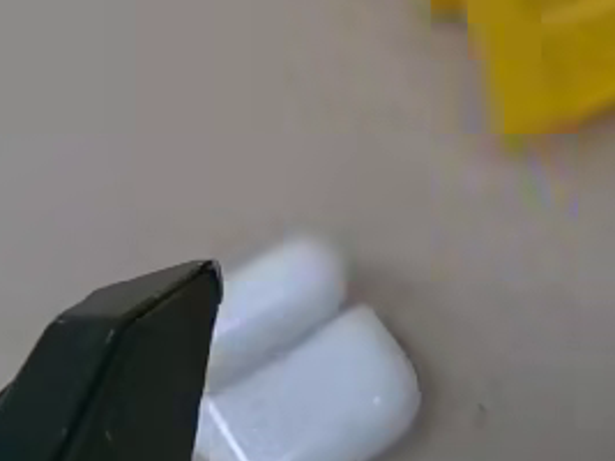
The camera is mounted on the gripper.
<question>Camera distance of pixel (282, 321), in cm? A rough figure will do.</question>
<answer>19 centimetres</answer>
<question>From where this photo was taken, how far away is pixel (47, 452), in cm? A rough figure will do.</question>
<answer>7 centimetres</answer>
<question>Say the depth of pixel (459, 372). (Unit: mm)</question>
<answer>203 millimetres</answer>
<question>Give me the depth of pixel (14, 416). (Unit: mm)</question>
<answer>69 millimetres</answer>
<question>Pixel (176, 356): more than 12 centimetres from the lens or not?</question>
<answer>No</answer>
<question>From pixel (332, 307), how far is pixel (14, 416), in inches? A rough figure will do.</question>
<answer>5 inches</answer>
